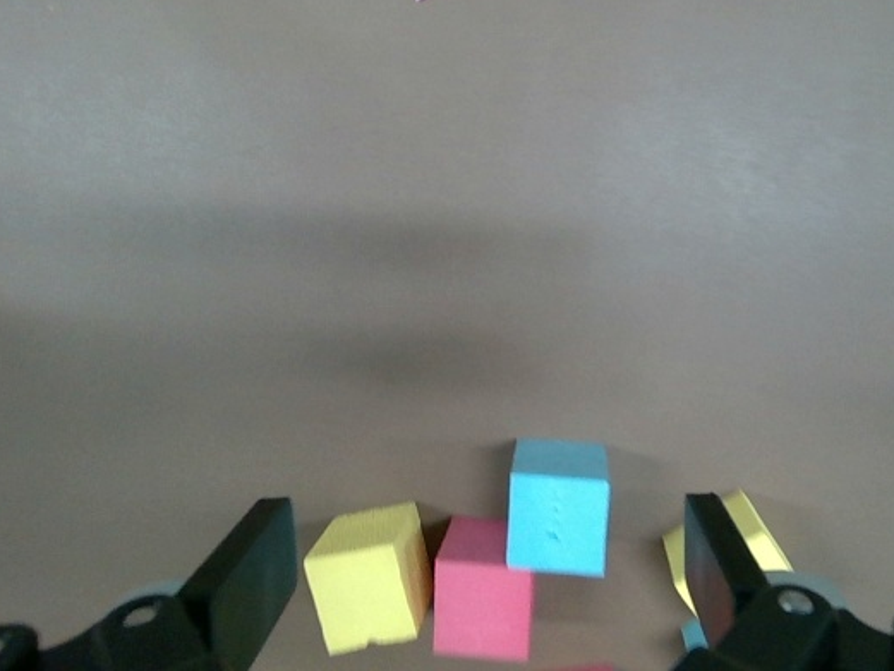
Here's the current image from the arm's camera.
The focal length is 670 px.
How much up or down, in gripper terms, separates the jaws' aim from the blue block at column 558, row 515? (in inches) Use a full sentence.
The vertical component of the blue block at column 558, row 515's offset from the gripper axis, in the wrist image, is 4.6in down.

How far must the end effector travel sideways and vertically to aim directly at the yellow block at column 368, row 572? (in inches) Use a full sentence.
The horizontal and vertical correction to target the yellow block at column 368, row 572 is 3.5in left and 6.1in down.

Tell me if the red block at column 483, row 594 is further right than the fingers. (Y/N)
N

Left or right: which way must the jaws travel to line up with the blue block at column 558, row 515? Use a full sentence.
To line up with the blue block at column 558, row 515, the gripper must shift right.

would 20in of forward travel leave the gripper short of the blue block at column 558, row 515
(Y/N)
N

